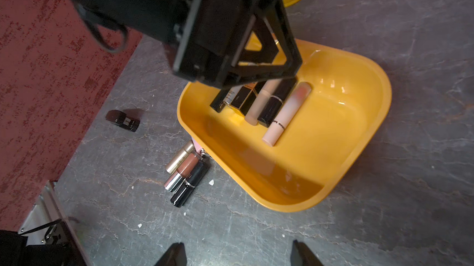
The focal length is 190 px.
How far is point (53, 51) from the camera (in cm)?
51.4
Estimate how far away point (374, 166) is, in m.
0.199
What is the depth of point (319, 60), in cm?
21.8
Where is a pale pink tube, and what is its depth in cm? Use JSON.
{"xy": [295, 100], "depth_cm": 24.9}
